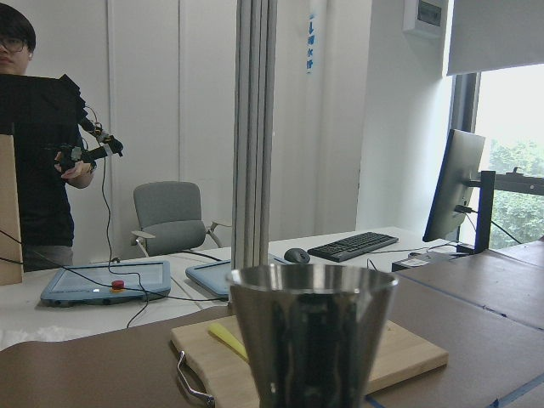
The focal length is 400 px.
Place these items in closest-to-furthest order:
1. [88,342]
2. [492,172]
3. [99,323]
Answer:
[88,342] → [99,323] → [492,172]

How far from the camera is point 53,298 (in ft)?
2.994

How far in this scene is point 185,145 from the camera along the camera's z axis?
2607 millimetres

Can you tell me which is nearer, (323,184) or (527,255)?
(527,255)

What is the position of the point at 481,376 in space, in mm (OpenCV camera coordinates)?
(281, 230, 529)

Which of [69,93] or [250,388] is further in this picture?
[69,93]

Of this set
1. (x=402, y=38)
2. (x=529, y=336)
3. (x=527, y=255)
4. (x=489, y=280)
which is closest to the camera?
(x=529, y=336)

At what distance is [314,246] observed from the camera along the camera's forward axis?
60.83 inches

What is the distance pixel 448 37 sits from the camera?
2.828 m

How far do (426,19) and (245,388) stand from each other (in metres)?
2.821

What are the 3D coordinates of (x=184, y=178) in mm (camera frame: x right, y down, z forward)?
(-586, -188, 2642)

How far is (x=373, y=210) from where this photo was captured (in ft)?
8.853

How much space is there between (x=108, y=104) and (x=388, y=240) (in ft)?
5.751

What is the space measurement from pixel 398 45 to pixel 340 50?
0.377 metres

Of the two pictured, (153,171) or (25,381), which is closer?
(25,381)

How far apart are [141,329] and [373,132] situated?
2249mm

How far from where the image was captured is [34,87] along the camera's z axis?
3.312ft

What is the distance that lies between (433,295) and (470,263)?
30.4 cm

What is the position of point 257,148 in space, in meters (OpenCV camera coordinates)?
(-0.026, -0.099, 0.672)

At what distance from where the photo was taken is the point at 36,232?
1378mm

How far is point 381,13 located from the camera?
2463 millimetres

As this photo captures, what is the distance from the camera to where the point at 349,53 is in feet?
8.416

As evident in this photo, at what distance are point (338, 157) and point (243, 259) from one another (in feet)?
6.936
